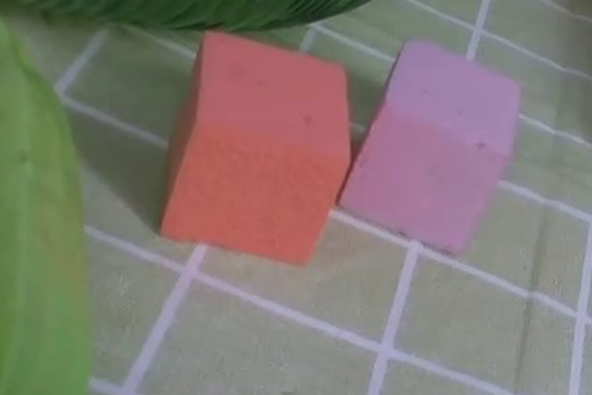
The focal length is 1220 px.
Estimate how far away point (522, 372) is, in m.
0.295
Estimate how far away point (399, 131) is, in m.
0.296
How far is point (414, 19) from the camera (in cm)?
39.4
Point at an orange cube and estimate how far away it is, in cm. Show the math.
Position in the image: (260, 153)
Edge pixels: (235, 250), (285, 51)
Size in pixels = √((285 - 235)² + (250 - 51)²) = 205 px
True size ≈ 4.8 cm
Distance from the camera = focal length × true size / size in pixels = 1220 × 4.8 / 205 = 28.6 cm
